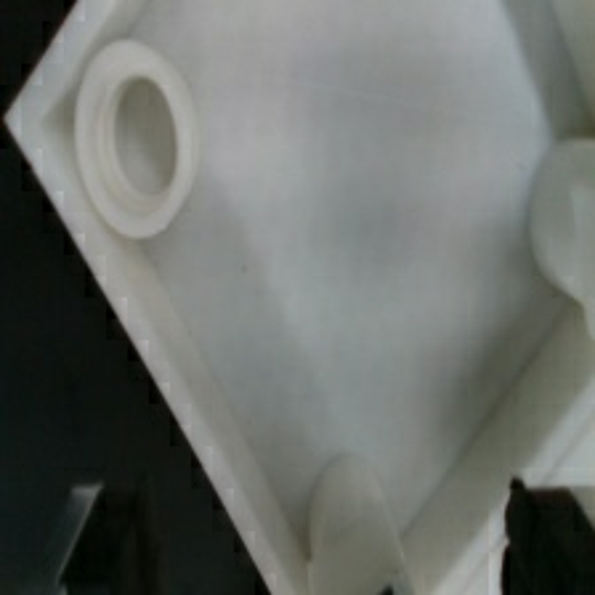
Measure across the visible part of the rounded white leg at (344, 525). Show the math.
Real size ≈ 3.1 cm
Edges: (312, 525), (391, 525)
Size in the image = 391 − 312 = 79 px
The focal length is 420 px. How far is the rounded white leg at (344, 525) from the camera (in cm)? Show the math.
Depth = focal length × real size ÷ size in the image = 420 × 3.1 ÷ 79 = 16.5 cm
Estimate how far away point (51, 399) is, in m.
0.161
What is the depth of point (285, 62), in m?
0.153
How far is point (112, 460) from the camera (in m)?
0.166
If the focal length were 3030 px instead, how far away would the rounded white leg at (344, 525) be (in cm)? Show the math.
Depth = focal length × real size ÷ size in the image = 3030 × 3.1 ÷ 79 = 118.9 cm
